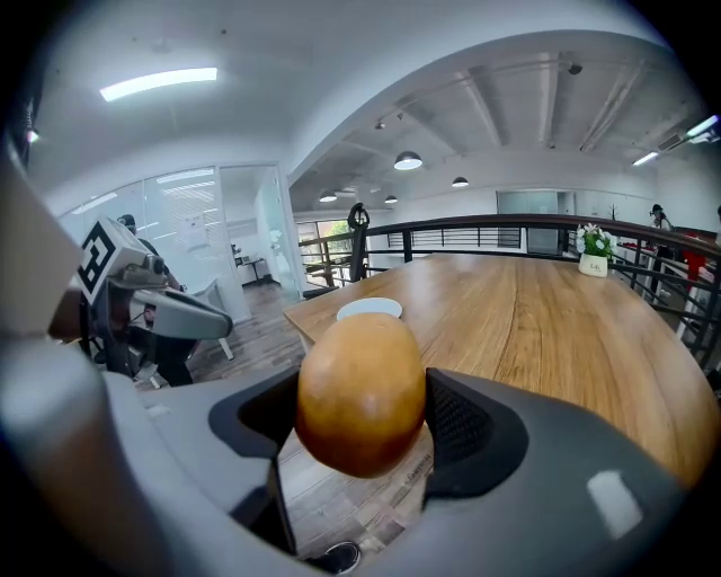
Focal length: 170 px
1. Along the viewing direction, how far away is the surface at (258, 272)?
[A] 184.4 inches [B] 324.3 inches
[A]
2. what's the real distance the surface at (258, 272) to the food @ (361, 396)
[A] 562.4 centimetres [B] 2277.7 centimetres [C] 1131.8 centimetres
[A]
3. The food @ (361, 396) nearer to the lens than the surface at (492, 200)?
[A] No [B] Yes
[B]
